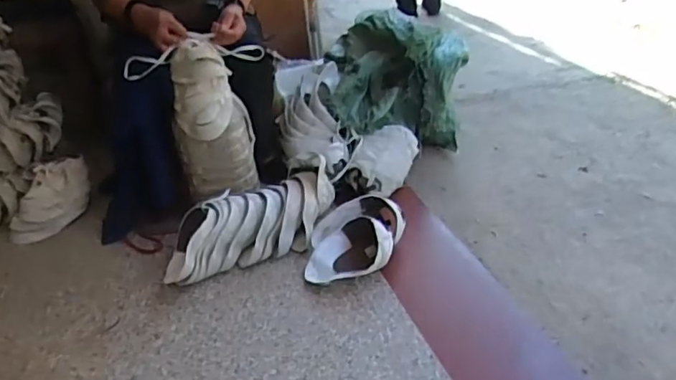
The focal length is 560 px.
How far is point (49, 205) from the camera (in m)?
1.435
